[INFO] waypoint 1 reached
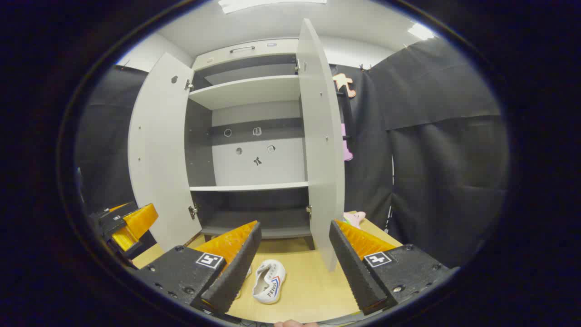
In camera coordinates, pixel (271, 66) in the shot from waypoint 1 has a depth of 21.0 inches.
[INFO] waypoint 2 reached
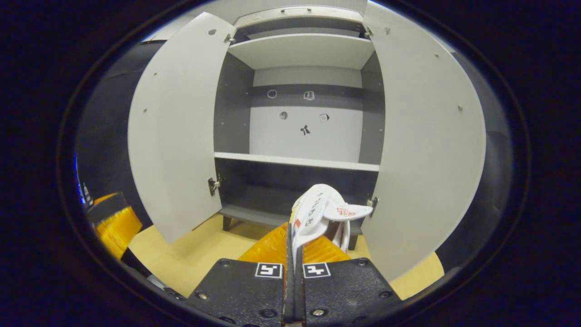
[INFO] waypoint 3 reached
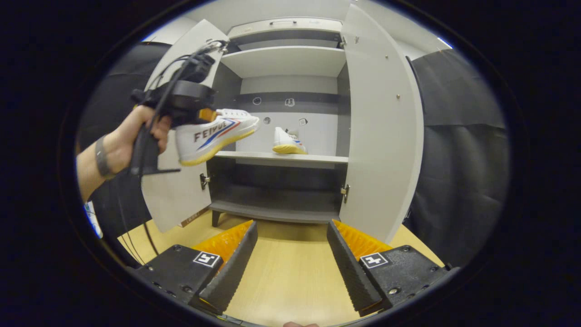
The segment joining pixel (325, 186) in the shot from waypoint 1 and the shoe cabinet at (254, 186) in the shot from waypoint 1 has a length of 10.6 inches.
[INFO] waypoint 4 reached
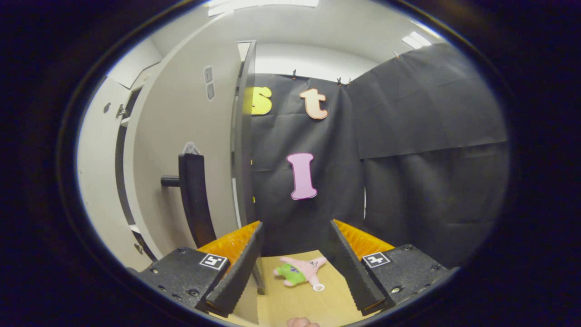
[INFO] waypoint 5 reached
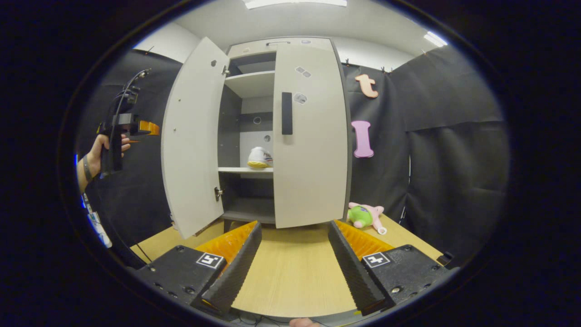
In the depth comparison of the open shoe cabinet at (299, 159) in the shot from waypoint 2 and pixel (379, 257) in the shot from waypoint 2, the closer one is pixel (379, 257) in the shot from waypoint 2.
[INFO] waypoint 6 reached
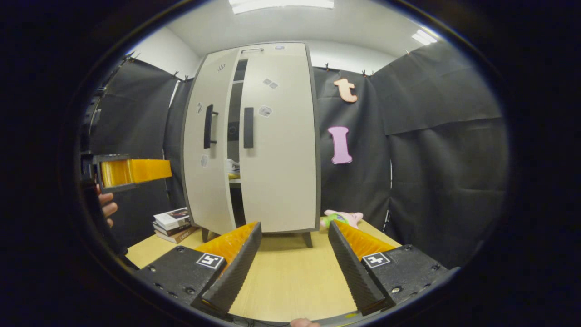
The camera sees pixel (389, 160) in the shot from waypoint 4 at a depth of 28.2 inches.
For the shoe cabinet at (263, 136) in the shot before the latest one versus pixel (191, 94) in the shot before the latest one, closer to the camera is pixel (191, 94) in the shot before the latest one.
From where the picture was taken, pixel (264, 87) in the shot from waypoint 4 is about 34.2 inches away.
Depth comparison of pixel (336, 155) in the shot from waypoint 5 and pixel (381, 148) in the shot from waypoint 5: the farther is pixel (381, 148) in the shot from waypoint 5.
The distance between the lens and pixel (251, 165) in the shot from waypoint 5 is 19.1 inches.
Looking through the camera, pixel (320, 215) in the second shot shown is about 4.8 inches away.
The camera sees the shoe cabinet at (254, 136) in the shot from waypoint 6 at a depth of 17.2 inches.
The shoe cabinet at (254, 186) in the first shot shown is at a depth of 18.2 inches.
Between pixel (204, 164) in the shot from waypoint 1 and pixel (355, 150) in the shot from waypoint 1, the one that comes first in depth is pixel (204, 164) in the shot from waypoint 1.
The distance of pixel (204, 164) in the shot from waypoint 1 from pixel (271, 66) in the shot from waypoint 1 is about 24.8 inches.
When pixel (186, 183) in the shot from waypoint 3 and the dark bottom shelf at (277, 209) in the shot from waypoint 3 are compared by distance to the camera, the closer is pixel (186, 183) in the shot from waypoint 3.
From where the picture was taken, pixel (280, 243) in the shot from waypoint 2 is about 4.1 inches away.
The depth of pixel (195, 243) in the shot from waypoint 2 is 14.1 inches.
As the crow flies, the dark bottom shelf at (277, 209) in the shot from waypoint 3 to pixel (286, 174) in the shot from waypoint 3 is 10.2 inches.
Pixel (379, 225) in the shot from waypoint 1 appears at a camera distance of 40.3 inches.
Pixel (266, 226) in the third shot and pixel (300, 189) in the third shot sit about 9.9 inches from each other.
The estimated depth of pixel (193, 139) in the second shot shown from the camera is 11.9 inches.
